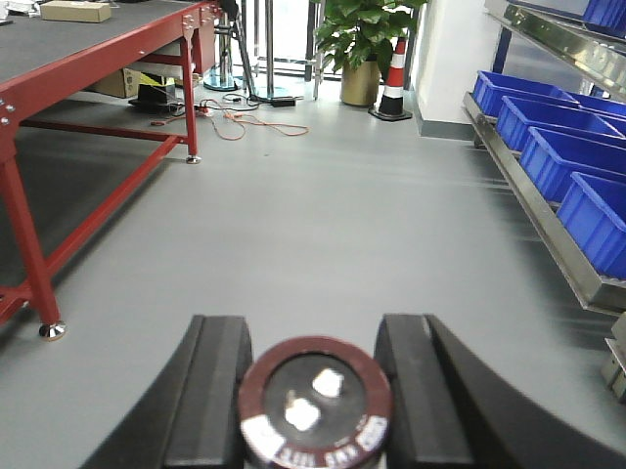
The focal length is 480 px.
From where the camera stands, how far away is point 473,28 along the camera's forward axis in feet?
8.741

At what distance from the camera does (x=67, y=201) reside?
218.9cm

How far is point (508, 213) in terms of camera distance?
7.637 feet

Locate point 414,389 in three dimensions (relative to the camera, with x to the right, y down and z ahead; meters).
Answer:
(0.020, 0.034, 0.096)

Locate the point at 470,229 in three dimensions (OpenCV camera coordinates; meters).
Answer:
(0.711, 0.052, 2.195)

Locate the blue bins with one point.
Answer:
[561,157]

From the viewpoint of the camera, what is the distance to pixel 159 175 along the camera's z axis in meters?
2.466

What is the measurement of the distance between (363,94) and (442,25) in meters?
0.772

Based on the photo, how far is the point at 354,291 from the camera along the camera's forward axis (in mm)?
1790

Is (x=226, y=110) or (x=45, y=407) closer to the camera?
(x=45, y=407)

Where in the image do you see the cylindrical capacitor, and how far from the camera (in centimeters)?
(315, 402), 9.1 centimeters

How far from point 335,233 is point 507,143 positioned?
88.9 centimetres

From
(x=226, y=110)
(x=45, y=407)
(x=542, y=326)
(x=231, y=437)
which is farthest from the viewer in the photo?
(x=226, y=110)

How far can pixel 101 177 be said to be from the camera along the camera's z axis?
2.396 metres

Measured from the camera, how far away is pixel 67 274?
70.26 inches

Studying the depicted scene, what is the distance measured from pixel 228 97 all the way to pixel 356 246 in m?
1.851

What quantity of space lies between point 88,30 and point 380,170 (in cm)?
151.7

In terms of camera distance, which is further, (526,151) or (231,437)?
(526,151)

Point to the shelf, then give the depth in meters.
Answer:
(543, 229), 1.745 meters

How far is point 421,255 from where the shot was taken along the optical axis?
2.001 meters
